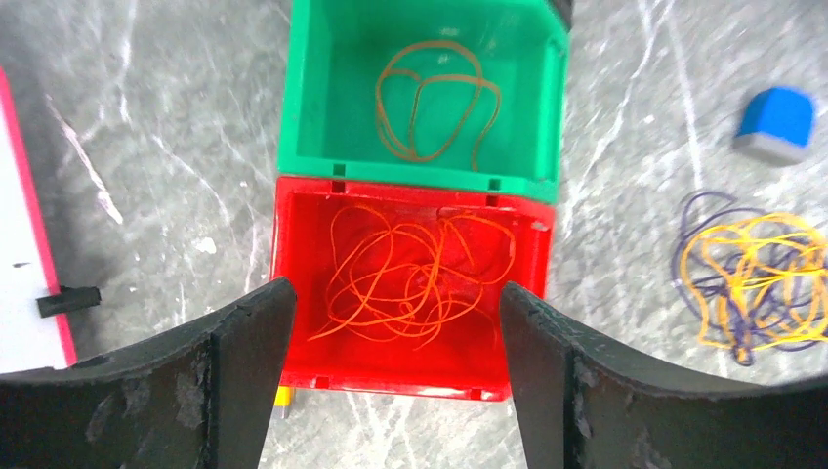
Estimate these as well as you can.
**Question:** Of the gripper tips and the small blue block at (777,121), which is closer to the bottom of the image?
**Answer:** the gripper tips

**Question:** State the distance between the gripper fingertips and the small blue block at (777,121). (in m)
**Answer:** 0.34 meters

